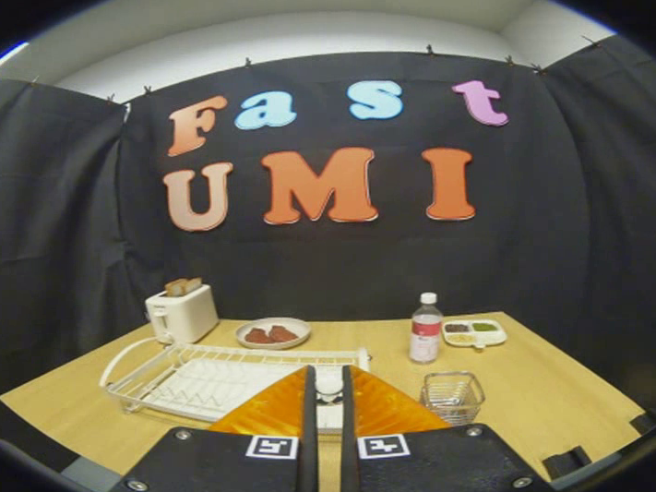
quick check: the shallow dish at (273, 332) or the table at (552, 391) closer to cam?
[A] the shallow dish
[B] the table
[B] the table
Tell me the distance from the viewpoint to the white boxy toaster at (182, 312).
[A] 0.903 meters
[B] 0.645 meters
[B] 0.645 meters
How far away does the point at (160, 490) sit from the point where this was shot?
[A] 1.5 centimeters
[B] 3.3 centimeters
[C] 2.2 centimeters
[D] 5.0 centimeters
[D] 5.0 centimeters
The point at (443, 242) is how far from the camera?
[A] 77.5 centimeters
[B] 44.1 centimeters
[A] 77.5 centimeters
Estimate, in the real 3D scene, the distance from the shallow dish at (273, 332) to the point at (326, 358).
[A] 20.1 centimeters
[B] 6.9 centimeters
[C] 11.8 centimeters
[A] 20.1 centimeters
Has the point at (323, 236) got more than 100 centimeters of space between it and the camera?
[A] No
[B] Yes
[A] No
